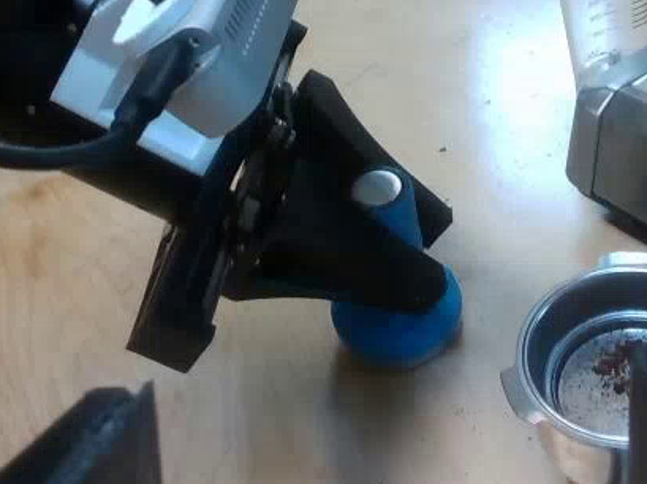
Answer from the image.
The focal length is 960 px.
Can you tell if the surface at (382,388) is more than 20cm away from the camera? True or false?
true
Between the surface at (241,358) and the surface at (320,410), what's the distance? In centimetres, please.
The distance is about 4.8cm.
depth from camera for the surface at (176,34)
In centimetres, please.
22.8cm or so.
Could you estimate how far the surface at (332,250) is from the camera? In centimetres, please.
31.6cm, roughly.
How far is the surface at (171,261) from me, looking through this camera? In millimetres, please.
Its depth is about 277mm.
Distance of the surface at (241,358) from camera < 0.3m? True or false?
false
